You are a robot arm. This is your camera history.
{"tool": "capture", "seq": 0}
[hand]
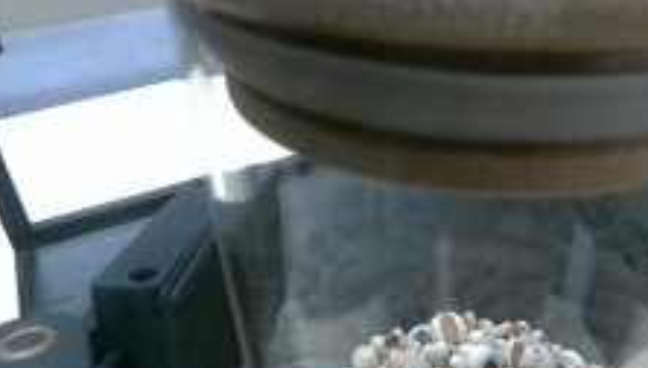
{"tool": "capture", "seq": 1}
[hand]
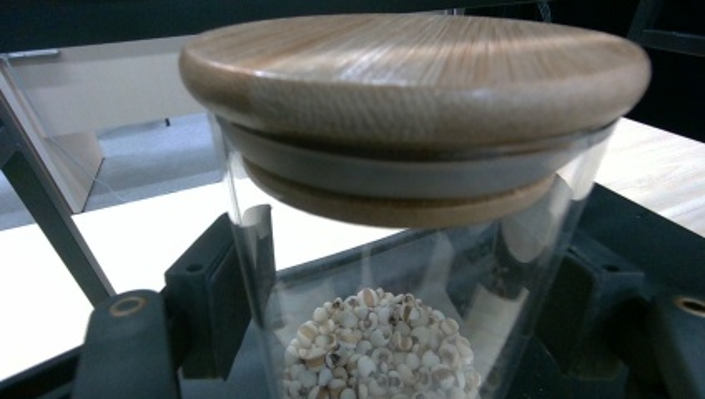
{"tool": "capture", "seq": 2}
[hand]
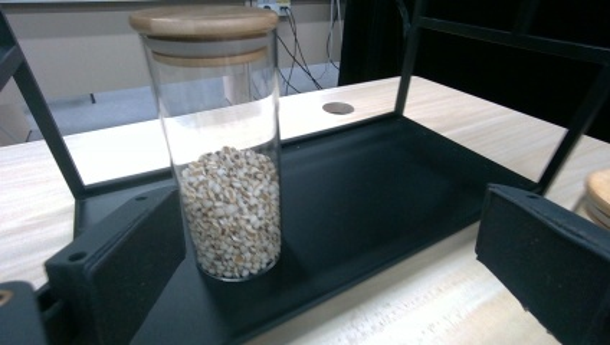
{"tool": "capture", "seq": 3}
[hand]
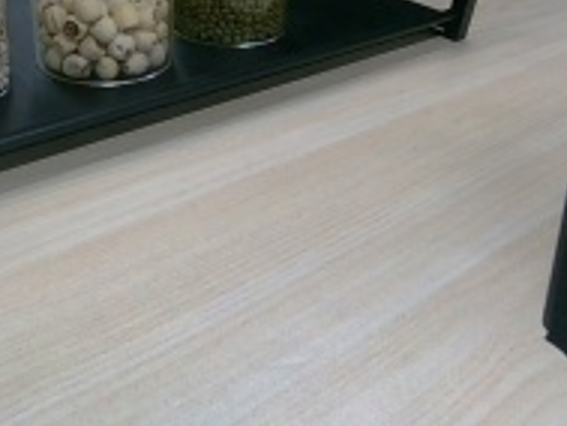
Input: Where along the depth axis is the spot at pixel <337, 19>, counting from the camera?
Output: Roughly 36.7 centimeters
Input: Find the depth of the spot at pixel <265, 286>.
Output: Roughly 18.8 centimeters
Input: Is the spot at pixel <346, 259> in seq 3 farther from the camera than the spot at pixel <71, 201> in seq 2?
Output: Nope
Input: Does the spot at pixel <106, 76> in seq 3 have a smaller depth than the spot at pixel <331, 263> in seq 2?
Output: Nope
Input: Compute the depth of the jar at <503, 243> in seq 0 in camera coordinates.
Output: Roughly 5.2 centimeters
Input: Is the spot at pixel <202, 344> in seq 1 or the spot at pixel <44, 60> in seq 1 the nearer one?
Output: The spot at pixel <202, 344> in seq 1
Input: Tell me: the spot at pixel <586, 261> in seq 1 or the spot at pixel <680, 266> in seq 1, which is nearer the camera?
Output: The spot at pixel <586, 261> in seq 1
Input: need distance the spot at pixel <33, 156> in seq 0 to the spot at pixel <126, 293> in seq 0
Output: Roughly 37.3 centimeters
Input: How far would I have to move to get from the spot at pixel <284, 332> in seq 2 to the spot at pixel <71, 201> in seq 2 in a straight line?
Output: Roughly 23.8 centimeters
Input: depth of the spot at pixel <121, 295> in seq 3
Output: Roughly 17.7 centimeters
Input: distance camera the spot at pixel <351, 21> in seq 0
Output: Roughly 4.1 centimeters
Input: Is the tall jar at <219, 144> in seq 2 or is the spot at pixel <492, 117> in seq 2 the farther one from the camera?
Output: The spot at pixel <492, 117> in seq 2
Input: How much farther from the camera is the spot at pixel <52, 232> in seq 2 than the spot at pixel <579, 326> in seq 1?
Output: 17.7 centimeters
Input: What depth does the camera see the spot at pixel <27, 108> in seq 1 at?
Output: Roughly 137.8 centimeters
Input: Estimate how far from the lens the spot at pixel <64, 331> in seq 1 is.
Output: Roughly 22.1 centimeters
